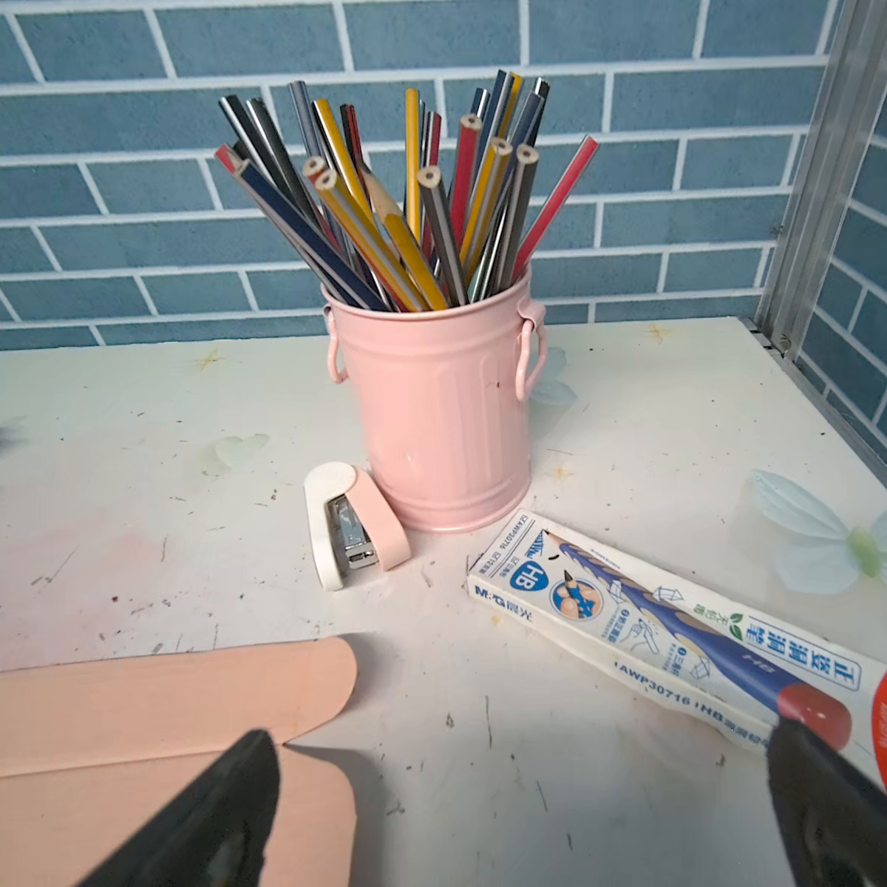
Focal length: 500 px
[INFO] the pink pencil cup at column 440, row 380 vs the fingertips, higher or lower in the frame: higher
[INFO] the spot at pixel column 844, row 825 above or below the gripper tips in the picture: below
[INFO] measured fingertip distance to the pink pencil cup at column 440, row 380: 15 centimeters
